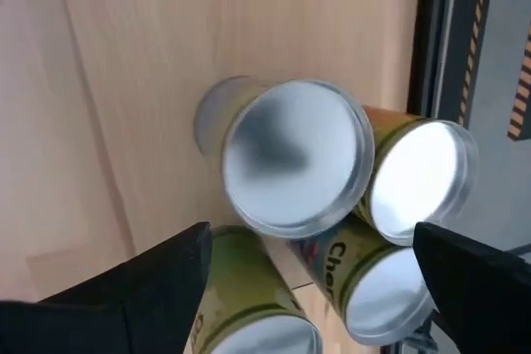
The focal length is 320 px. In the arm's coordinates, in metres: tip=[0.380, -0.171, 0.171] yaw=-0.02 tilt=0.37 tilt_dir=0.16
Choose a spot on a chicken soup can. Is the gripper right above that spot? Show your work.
Chicken soup can: pixel (252, 320)
Where the gripper would land: (275, 191)
Offset right in the image ≈ -0.014 m
Offset up in the image ≈ -0.070 m
Image right, in the arm's axes = (cos(yaw), sin(yaw)) = (cos(-0.02), sin(-0.02)) = (1.000, -0.020)
Image up, in the arm's axes = (-sin(yaw), cos(yaw)) = (0.020, 1.000)
Move = offset right * image right + offset up * image up = -0.014 * (1.000, -0.020) + (-0.070) * (0.020, 1.000) = (-0.015, -0.070) m
Goal = tip + move = (0.380, -0.171) + (-0.015, -0.070) = (0.365, -0.241) m
Length of the move = sqrt((-0.015)^2 + (-0.070)^2) = 0.072 m
Lined up (within 0.02 m)? 0.072 >= 0.02, so no
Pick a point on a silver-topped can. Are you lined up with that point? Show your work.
Silver-topped can: pixel (284, 136)
Where the gripper would land: (275, 191)
Offset right in the image ≈ 0.004 m
Offset up in the image ≈ 0.026 m
Image right, in the arm's axes = (cos(yaw), sin(yaw)) = (cos(-0.02), sin(-0.02)) = (1.000, -0.020)
Image up, in the arm's axes = (-sin(yaw), cos(yaw)) = (0.020, 1.000)
Move = offset right * image right + offset up * image up = 0.004 * (1.000, -0.020) + 0.026 * (0.020, 1.000) = (0.005, 0.026) m
Goal = tip + move = (0.380, -0.171) + (0.005, 0.026) = (0.385, -0.145) m
Length of the move = sqrt(0.005^2 + 0.026^2) = 0.026 m
Lined up (within 0.02 m)? 0.026 >= 0.02, so no
